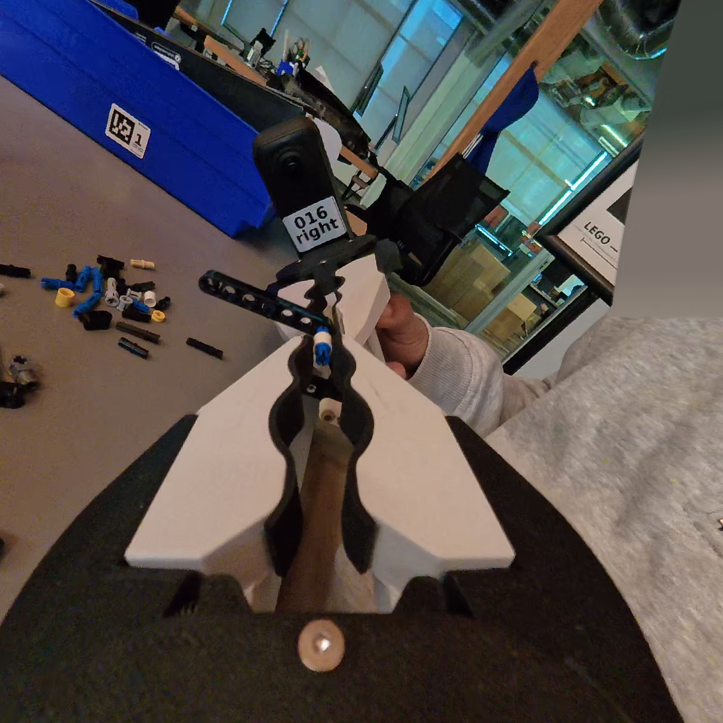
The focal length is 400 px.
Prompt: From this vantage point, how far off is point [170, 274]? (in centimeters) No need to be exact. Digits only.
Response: 29

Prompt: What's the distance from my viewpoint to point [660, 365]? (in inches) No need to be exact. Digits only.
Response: 9

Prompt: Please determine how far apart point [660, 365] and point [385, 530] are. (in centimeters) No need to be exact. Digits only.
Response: 23

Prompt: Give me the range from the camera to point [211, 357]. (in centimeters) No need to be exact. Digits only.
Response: 25

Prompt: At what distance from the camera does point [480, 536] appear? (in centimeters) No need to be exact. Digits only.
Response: 7

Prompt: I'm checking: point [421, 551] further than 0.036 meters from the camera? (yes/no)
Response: yes

